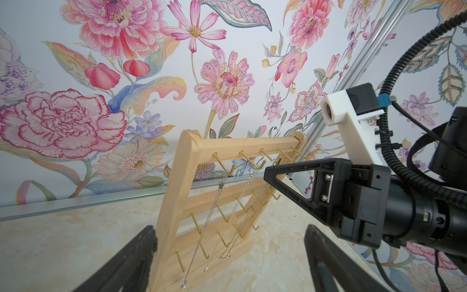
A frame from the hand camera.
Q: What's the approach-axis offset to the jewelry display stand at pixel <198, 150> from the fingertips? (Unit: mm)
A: 66
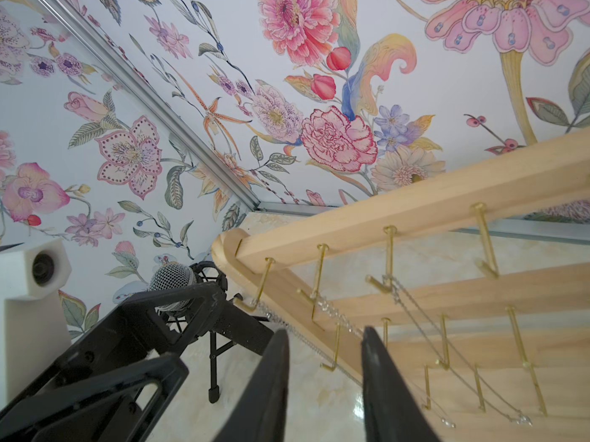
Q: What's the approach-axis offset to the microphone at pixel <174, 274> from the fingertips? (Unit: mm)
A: 185
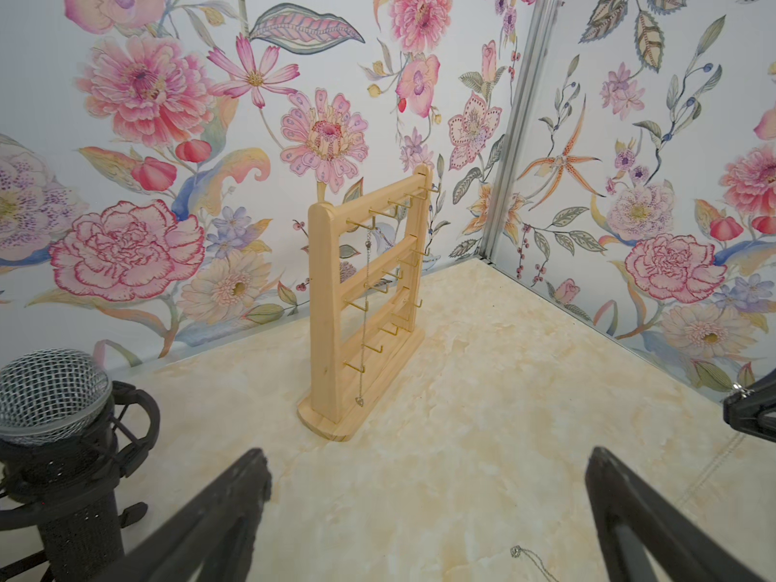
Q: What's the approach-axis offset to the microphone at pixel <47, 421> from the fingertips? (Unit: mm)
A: 70
